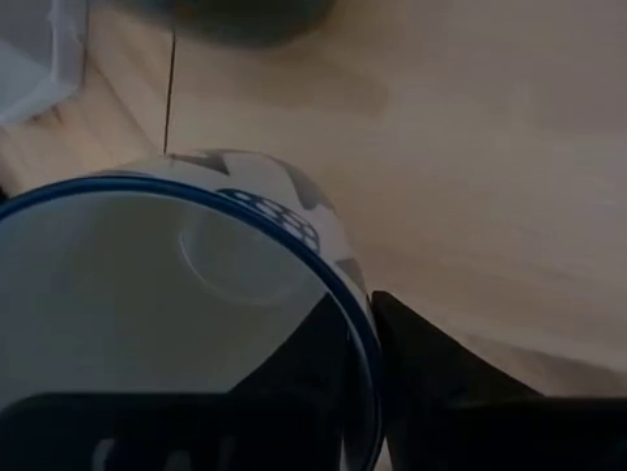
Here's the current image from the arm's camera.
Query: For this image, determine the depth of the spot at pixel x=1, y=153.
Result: roughly 0.320 m
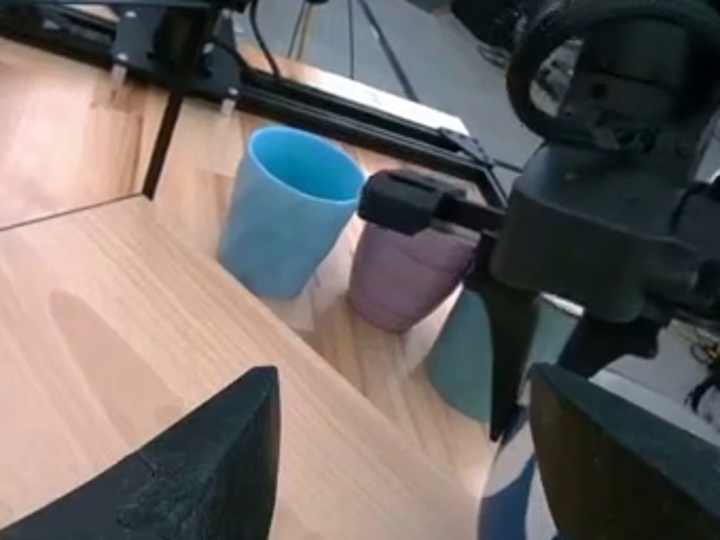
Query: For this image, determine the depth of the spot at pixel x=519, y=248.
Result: roughly 0.232 m
